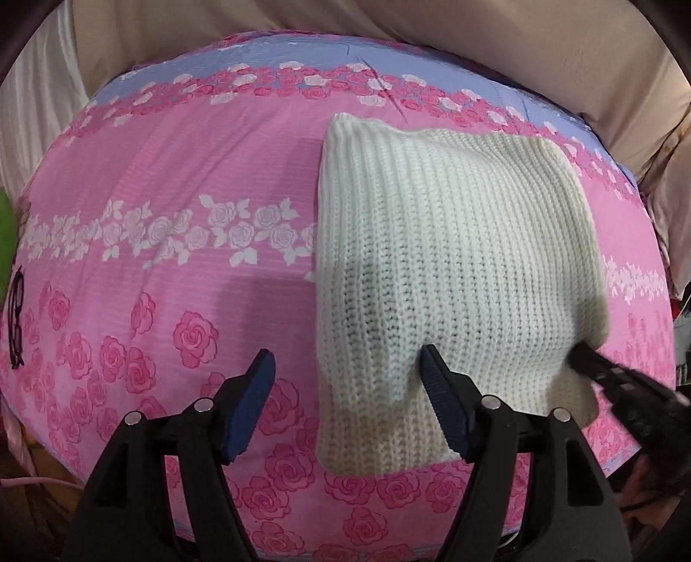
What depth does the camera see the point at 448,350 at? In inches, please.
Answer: About 4.7 inches from the camera.
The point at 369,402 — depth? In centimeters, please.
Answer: Looks like 11.2 centimeters.
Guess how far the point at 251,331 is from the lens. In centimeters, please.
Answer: It's roughly 16.8 centimeters from the lens.
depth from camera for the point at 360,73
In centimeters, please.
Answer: Depth: 30.8 centimeters.
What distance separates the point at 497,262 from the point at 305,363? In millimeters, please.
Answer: Around 133 millimeters, point to point.
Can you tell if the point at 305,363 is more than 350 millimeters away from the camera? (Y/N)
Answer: N
